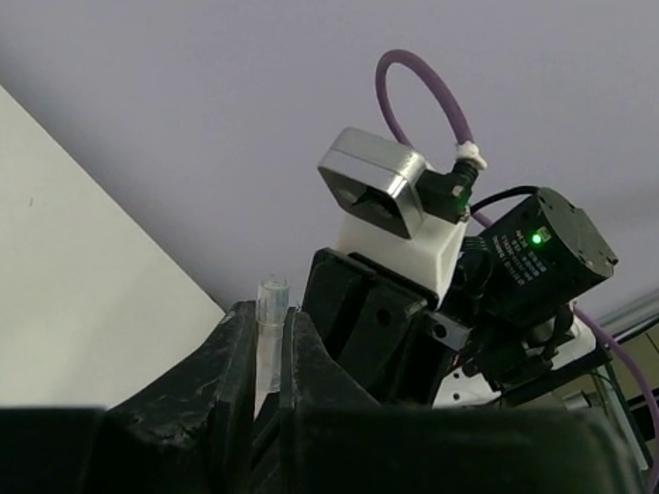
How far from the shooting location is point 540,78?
2.178 ft

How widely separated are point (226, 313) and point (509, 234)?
63.4 cm

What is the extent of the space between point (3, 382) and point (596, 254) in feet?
1.62

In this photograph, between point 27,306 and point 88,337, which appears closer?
point 27,306

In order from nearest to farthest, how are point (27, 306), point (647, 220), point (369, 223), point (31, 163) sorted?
point (369, 223) → point (27, 306) → point (31, 163) → point (647, 220)

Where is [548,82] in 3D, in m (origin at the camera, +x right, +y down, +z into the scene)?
(0.255, -0.192, 0.664)

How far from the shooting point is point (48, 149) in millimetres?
710

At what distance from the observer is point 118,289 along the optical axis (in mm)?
672

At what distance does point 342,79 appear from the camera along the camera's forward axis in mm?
699

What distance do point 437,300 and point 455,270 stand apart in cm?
6.3

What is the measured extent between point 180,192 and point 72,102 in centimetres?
19.3

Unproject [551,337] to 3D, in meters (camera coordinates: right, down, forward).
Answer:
(0.138, 0.057, 0.354)

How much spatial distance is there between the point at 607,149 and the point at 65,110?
27.99 inches

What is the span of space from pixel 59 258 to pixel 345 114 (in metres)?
0.39

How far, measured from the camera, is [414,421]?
0.113 feet

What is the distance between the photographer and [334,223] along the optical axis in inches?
30.89

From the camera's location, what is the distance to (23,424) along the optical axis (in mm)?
32

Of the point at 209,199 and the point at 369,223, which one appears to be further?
the point at 209,199

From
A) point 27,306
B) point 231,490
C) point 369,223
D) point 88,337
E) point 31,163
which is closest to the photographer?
point 231,490

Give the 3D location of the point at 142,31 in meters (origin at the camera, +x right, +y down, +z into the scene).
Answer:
(-0.240, -0.277, 0.699)

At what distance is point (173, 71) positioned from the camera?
2.352ft

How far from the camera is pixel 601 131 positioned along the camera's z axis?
2.226ft
